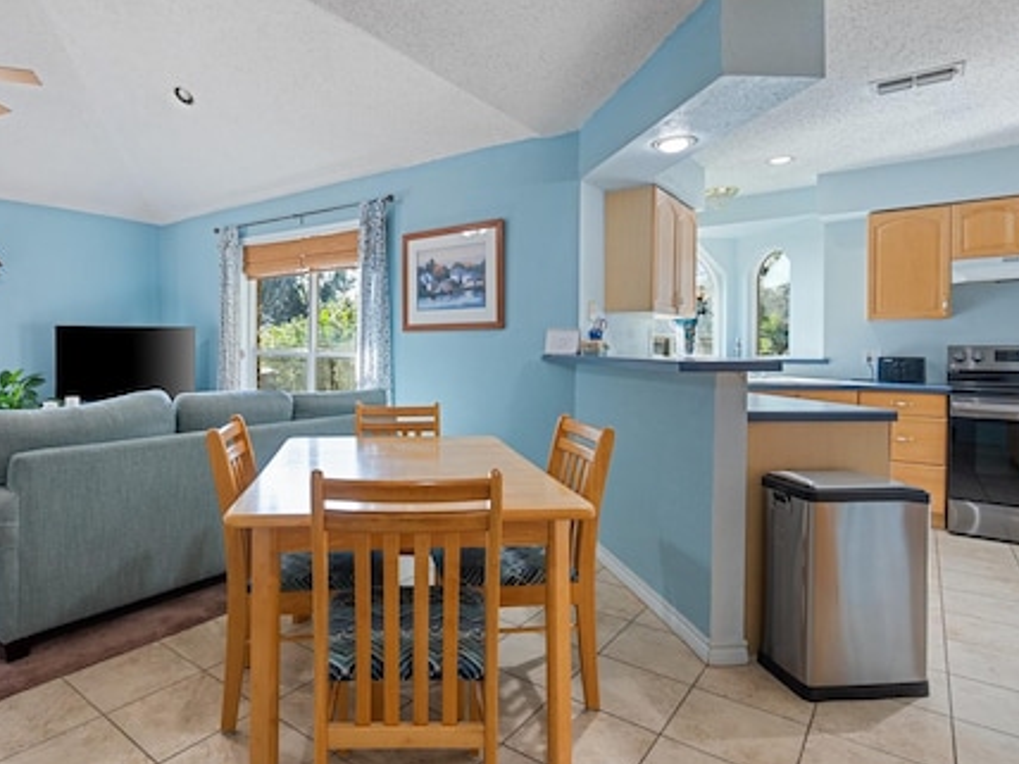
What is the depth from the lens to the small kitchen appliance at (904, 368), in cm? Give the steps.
Edge pixels: (876, 370), (926, 370)
Physical size across the line of sight ≈ 35.3 cm
Size in pixels = 926 - 876 = 50 px
Focal length ≈ 590 px
Depth = focal length · physical size / size in pixels = 590 · 35.3 / 50 = 416.5 cm
